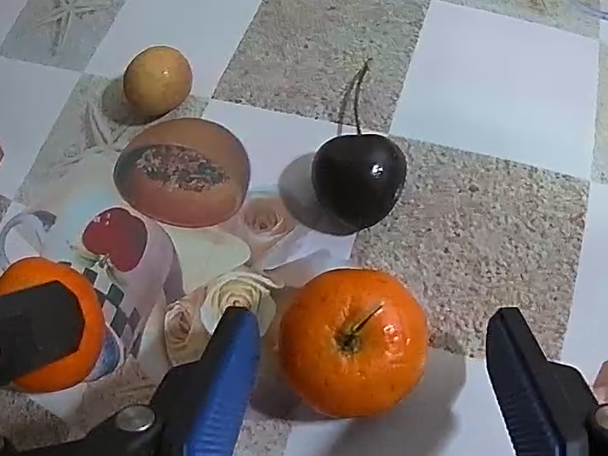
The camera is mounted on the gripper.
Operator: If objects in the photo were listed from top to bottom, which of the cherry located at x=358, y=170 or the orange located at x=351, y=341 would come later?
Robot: The orange.
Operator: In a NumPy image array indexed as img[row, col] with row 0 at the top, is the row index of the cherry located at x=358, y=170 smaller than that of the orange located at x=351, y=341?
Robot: Yes.
